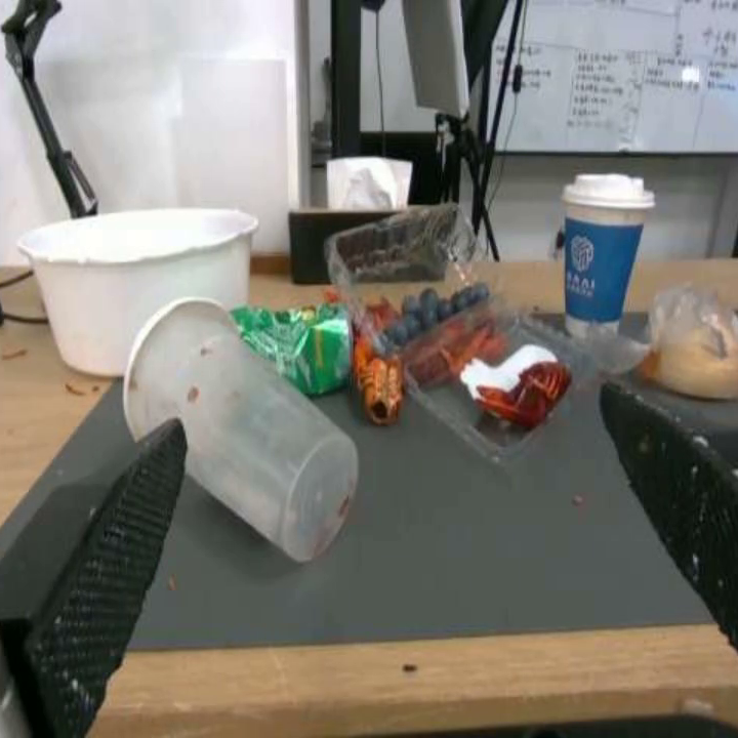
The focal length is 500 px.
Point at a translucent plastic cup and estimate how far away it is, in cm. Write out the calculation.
Pixel: (264, 449)
Edges: (135, 339), (350, 504)
Apparent span = √((350 - 135)² + (504 - 339)²) = 271 px
Real span ≈ 15.1 cm
Depth = focal length × real span / apparent span = 500 × 15.1 / 271 = 27.9 cm
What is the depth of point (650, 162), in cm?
270.1
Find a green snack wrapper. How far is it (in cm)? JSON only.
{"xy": [305, 341], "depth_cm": 41.6}
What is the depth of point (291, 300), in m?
0.660
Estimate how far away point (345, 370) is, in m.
0.429
